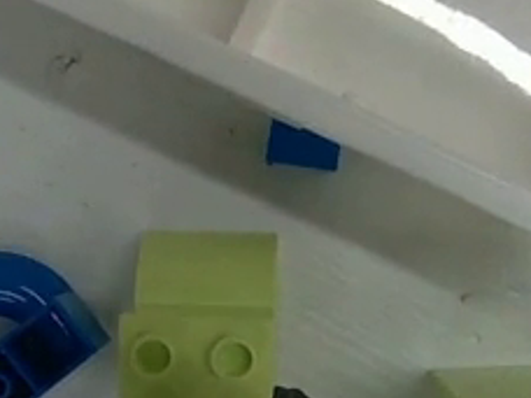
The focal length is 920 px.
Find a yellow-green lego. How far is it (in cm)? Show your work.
Pixel: (199, 331)
Edges: (122, 375), (273, 375)
Size in pixels = 273 − 122 = 151 px
Physical size ≈ 3.0 cm
Depth = focal length × physical size ÷ size in pixels = 920 × 3.0 ÷ 151 = 18.3 cm
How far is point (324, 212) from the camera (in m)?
0.217
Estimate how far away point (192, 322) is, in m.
0.184
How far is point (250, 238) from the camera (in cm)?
21.8
